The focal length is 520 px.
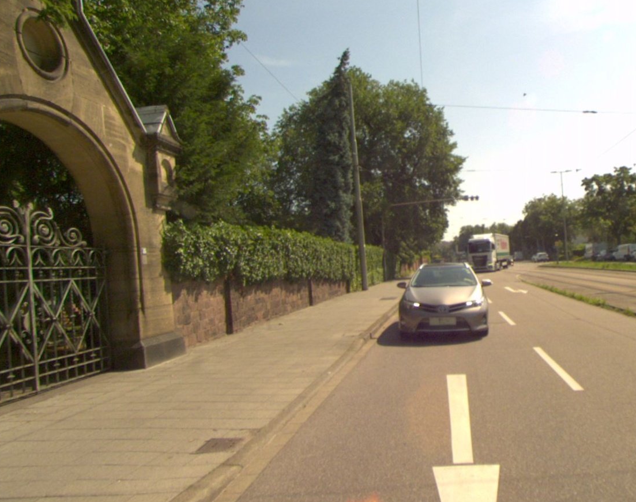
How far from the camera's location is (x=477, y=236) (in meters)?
52.1

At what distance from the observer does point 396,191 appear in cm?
4163

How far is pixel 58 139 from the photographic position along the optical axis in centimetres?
766

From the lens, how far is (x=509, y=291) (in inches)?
881

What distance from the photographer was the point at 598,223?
2533 inches

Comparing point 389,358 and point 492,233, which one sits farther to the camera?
point 492,233

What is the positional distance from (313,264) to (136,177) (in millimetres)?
9609

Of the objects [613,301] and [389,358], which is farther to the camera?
[613,301]

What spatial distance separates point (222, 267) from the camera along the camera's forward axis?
11515mm

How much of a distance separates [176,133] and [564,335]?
831 cm

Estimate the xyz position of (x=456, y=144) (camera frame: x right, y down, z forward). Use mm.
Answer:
(12582, -9585, 45690)

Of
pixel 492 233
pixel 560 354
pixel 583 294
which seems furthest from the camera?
pixel 492 233

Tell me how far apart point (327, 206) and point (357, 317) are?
1708 centimetres

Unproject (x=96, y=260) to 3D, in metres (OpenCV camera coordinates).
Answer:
(-2.90, 0.14, 8.25)

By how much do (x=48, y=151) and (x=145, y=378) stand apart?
3.39 meters

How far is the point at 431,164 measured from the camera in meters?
42.2

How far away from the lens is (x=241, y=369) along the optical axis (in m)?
8.77

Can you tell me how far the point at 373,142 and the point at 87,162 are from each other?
36.2 metres

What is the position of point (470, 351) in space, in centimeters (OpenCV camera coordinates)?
(275, 180, 902)

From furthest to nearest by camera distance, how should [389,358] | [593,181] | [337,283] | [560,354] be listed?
[593,181] → [337,283] → [389,358] → [560,354]

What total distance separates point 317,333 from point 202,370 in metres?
3.60

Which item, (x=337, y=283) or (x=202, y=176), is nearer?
(x=202, y=176)

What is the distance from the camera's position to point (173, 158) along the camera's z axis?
982 cm
